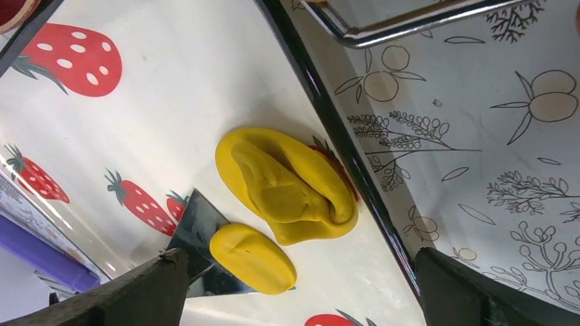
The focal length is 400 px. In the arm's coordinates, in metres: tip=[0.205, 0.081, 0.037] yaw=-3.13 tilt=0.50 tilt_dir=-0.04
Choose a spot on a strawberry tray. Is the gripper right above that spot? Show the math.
Strawberry tray: at (185, 80)
Going straight down, the gripper lands at: (314, 234)
Error right in the image ≈ -0.071 m
Error up in the image ≈ 0.036 m
Image right, in the arm's axes = (cos(yaw), sin(yaw)) = (cos(-3.13), sin(-3.13)) = (-1.000, -0.012)
Image up, in the arm's axes = (-sin(yaw), cos(yaw)) = (0.012, -1.000)
Move = error right × image right + error up × image up = -0.071 × (-1.000, -0.012) + 0.036 × (0.012, -1.000) = (0.071, -0.035) m
New position = tip + move = (0.205, 0.081) + (0.071, -0.035) = (0.276, 0.046) m
Length of the move = √(0.071² + (-0.035)²) = 0.079 m
Lined up (within 0.02 m)? 0.079 ≥ 0.02, so no
